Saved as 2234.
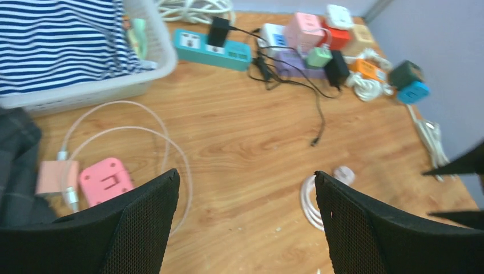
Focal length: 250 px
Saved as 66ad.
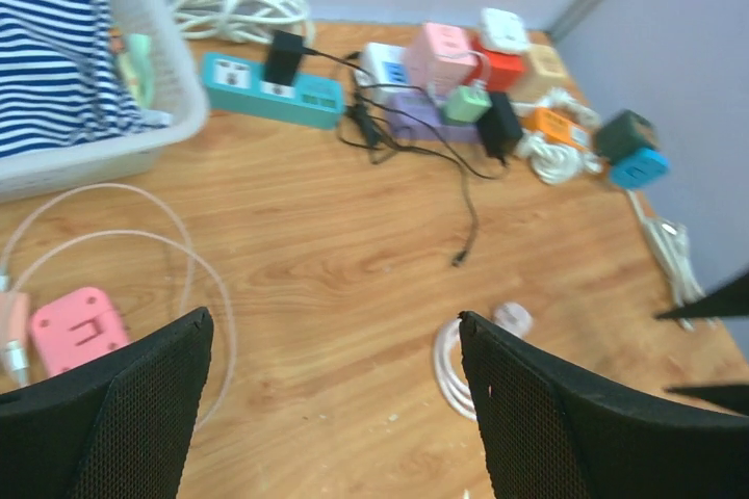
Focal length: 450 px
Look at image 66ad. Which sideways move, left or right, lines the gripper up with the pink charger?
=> left
